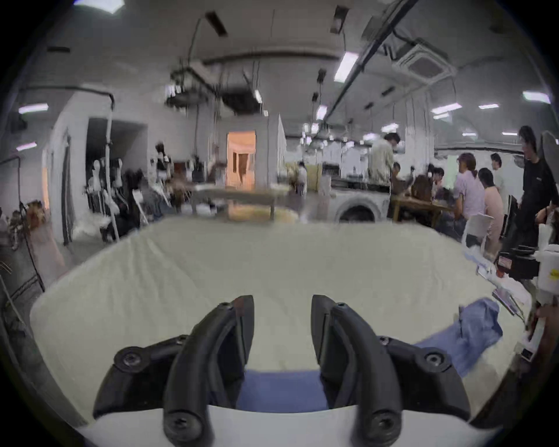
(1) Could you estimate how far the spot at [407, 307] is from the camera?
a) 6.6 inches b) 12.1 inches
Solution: b
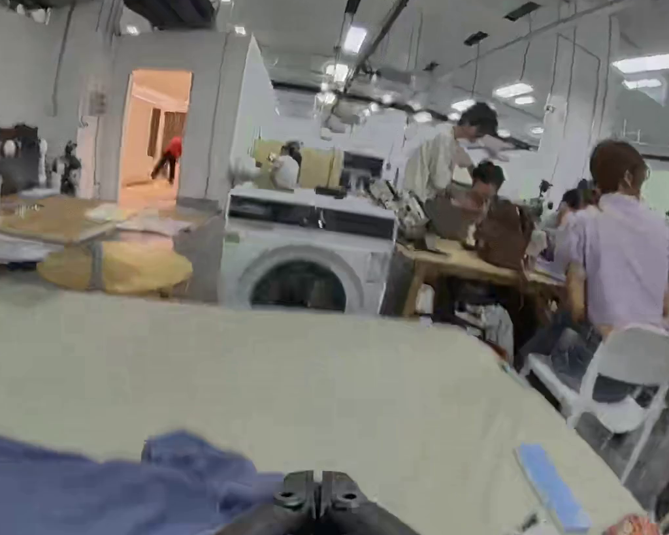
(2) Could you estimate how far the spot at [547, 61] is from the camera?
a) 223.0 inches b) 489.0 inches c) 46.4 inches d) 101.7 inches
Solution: a
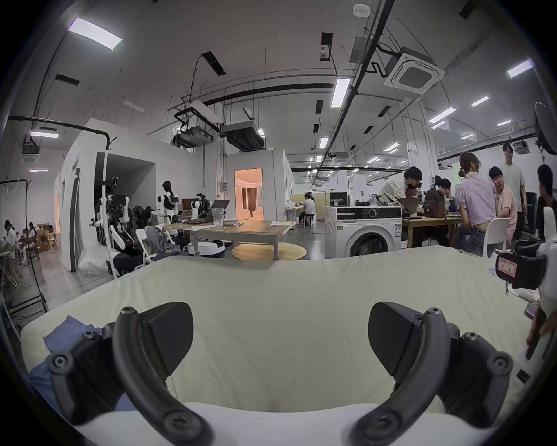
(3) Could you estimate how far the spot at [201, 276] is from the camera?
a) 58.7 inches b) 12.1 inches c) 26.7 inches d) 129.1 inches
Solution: c
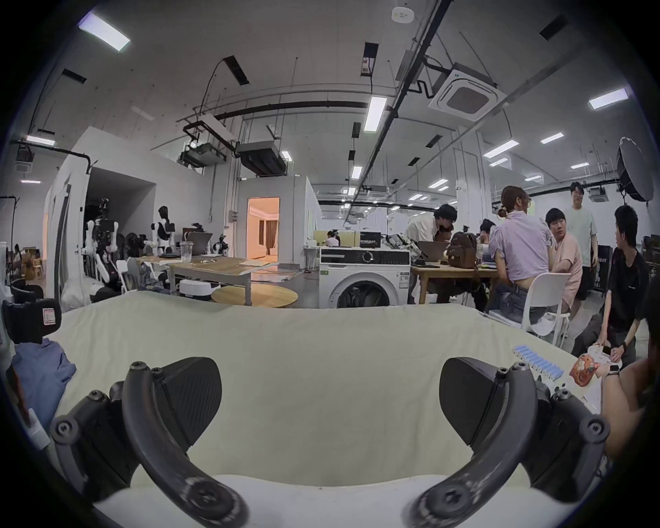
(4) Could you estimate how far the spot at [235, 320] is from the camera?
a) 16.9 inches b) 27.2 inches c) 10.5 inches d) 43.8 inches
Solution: b
